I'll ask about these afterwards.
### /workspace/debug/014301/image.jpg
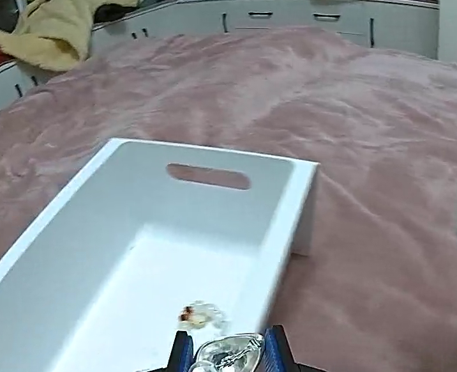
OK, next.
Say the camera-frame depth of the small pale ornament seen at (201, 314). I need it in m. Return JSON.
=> {"answer_m": 0.308}
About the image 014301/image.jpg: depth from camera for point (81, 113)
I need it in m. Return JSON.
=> {"answer_m": 0.774}
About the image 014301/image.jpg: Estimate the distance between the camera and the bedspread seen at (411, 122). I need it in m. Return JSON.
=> {"answer_m": 0.548}
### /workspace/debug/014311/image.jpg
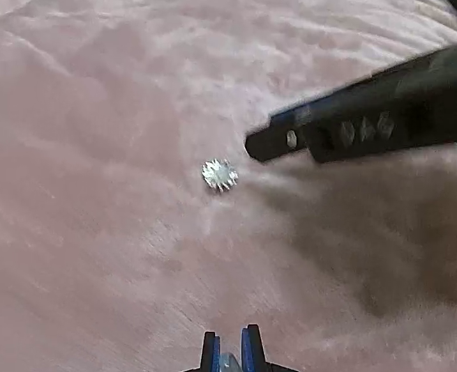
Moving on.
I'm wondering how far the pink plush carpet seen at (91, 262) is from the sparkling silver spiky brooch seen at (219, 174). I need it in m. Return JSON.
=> {"answer_m": 0.088}
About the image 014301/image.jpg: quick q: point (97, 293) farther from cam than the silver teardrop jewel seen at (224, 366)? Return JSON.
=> {"answer": true}
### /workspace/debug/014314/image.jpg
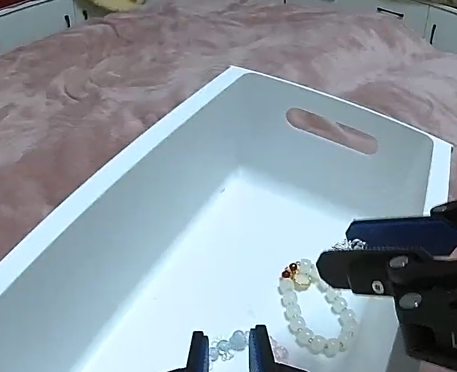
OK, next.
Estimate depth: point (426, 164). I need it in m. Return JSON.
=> {"answer_m": 0.264}
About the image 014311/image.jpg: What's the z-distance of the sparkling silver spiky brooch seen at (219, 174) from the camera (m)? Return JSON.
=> {"answer_m": 0.227}
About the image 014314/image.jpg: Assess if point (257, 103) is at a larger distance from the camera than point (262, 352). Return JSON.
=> {"answer": true}
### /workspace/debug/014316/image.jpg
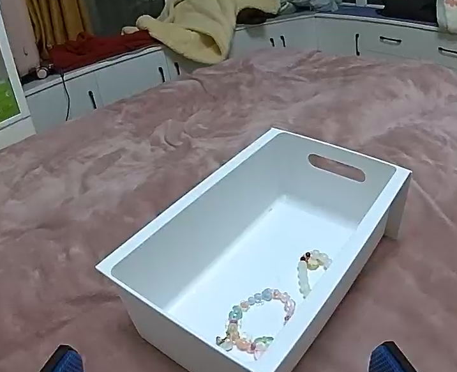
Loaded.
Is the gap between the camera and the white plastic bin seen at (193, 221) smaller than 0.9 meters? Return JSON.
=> {"answer": true}
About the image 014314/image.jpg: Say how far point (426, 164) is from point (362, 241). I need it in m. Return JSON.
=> {"answer_m": 0.125}
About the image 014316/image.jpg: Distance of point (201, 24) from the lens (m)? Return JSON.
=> {"answer_m": 1.884}
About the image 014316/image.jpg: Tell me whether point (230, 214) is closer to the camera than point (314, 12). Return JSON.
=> {"answer": true}
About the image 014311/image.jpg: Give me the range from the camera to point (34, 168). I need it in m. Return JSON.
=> {"answer_m": 0.223}
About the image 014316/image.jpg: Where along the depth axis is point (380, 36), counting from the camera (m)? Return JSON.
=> {"answer_m": 1.958}
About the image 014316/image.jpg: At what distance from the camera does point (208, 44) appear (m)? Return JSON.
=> {"answer_m": 1.821}
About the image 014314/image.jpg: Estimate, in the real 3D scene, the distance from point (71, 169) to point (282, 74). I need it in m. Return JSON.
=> {"answer_m": 0.296}
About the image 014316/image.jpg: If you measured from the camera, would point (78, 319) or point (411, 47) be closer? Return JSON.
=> {"answer": "point (78, 319)"}
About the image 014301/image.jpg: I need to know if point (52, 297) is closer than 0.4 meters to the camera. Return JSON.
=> {"answer": true}
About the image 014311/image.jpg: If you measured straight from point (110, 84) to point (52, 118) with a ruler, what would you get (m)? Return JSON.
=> {"answer_m": 0.056}
